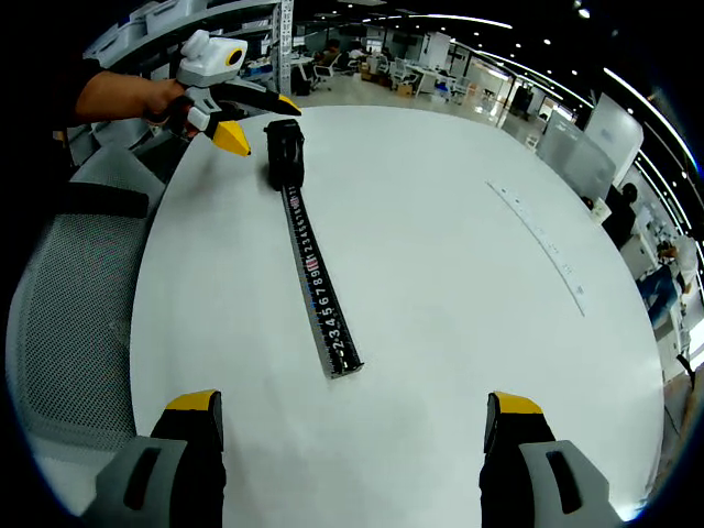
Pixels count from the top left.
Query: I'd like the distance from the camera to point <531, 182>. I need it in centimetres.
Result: 39.6 cm
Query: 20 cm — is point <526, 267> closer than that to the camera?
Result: no
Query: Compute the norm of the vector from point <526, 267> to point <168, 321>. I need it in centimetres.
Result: 42.3 cm
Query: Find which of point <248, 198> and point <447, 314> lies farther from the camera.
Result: point <248, 198>
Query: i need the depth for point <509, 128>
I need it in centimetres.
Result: 298.8 cm
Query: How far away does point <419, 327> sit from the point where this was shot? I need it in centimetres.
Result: 19.7 cm
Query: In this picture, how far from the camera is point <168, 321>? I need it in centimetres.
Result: 17.5 cm
